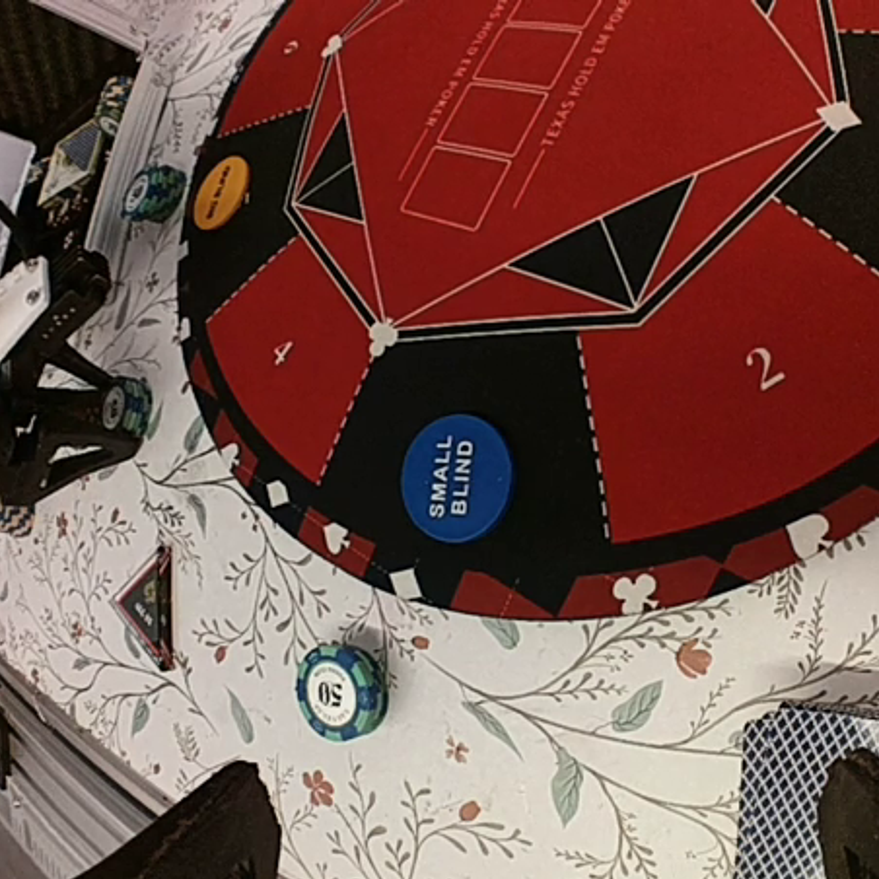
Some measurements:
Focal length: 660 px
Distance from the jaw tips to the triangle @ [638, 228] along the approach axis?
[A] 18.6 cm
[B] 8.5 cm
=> A
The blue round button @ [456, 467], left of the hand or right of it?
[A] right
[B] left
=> B
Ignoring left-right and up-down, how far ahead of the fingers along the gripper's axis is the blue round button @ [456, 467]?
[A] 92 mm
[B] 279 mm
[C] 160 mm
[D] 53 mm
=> C
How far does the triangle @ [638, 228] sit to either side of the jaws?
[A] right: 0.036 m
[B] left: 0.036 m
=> A
